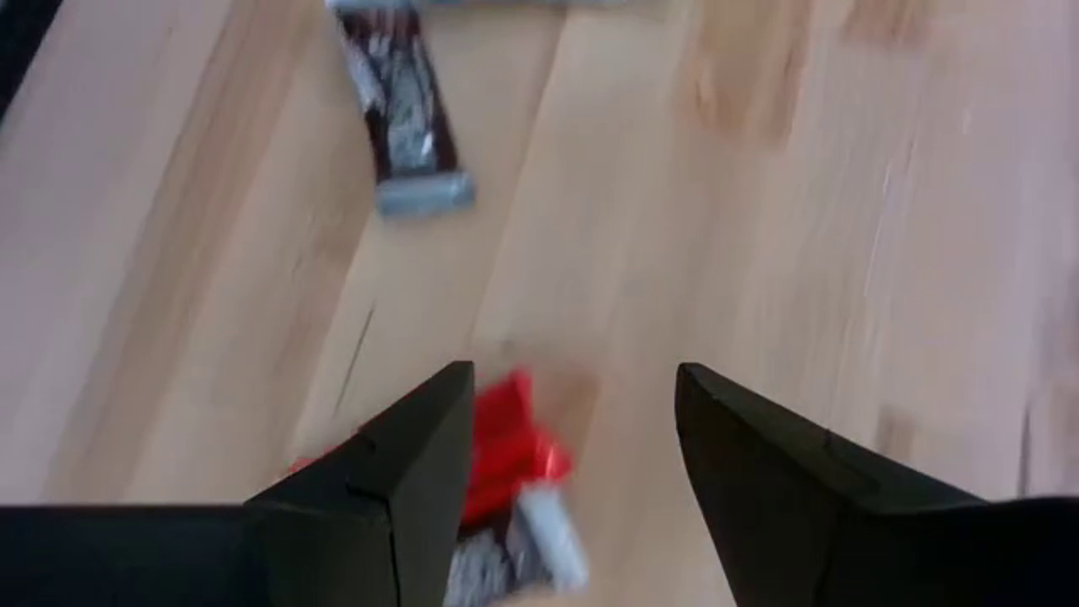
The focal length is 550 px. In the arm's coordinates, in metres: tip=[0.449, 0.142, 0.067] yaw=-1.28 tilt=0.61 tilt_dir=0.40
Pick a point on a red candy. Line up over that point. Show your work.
Red candy: pixel (501, 459)
Where the gripper would land: (586, 411)
Offset right in the image ≈ -0.024 m
Offset up in the image ≈ -0.015 m
Image right, in the arm's axes = (cos(yaw), sin(yaw)) = (cos(-1.28), sin(-1.28)) = (0.287, -0.958)
Image up, in the arm's axes = (-sin(yaw), cos(yaw)) = (0.958, 0.287)
Move = offset right · image right + offset up · image up = -0.024 · (0.287, -0.958) + (-0.015) · (0.958, 0.287) = (-0.021, 0.019) m
Goal = tip + move = (0.449, 0.142) + (-0.021, 0.019) = (0.428, 0.161) m
Length of the move = √((-0.021)² + 0.019²) = 0.028 m
Already lined up (within 0.02 m)? 0.028 ≥ 0.02, so no
